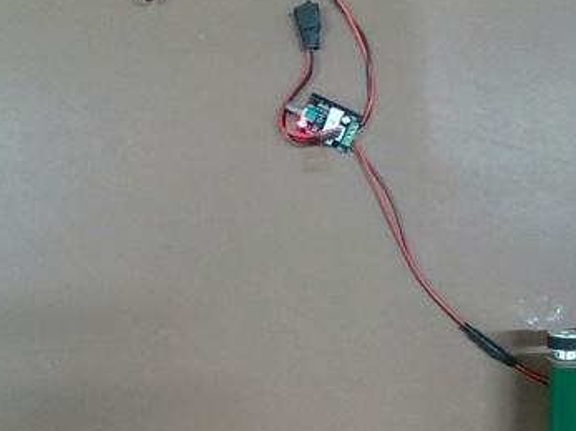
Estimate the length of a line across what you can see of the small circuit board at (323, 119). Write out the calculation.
Physical size ≈ 4.9 cm
Opposite edges: (304, 109), (354, 136)
Size in pixels = √((354 − 304)² + (136 − 109)²) = 57 px
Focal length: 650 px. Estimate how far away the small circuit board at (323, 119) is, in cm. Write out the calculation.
Depth = focal length × physical size ÷ size in pixels = 650 × 4.9 ÷ 57 = 55.9 cm
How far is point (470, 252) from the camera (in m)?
0.573
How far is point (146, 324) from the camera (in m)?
0.590
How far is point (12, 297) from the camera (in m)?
0.590
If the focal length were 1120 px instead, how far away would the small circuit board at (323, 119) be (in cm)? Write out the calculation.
Depth = focal length × physical size ÷ size in pixels = 1120 × 4.9 ÷ 57 = 96.3 cm
